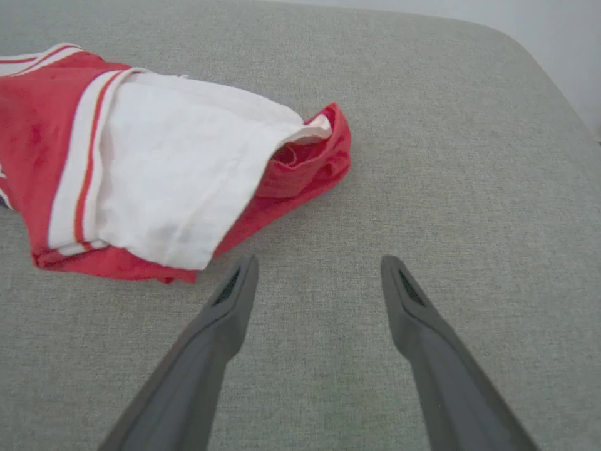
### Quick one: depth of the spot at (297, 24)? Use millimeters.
331 mm.

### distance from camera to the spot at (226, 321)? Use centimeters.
8.2 cm.

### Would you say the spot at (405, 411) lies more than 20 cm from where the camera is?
No.

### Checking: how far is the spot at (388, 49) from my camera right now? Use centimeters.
31.3 cm.

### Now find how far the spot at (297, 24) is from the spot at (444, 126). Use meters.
0.193 m.

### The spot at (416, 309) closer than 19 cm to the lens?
Yes.

